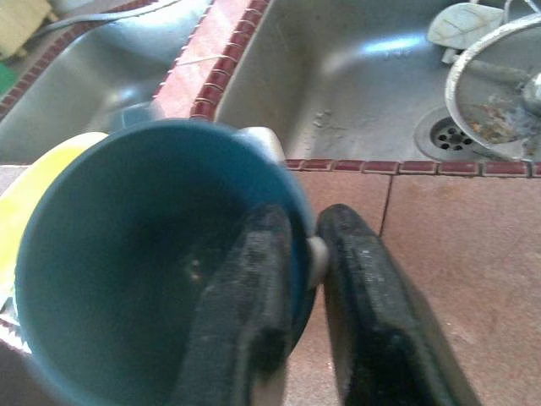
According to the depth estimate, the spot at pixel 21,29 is 65 cm from the camera.
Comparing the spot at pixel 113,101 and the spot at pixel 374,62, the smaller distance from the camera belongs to the spot at pixel 374,62.
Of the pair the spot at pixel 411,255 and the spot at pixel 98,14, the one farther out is the spot at pixel 98,14.
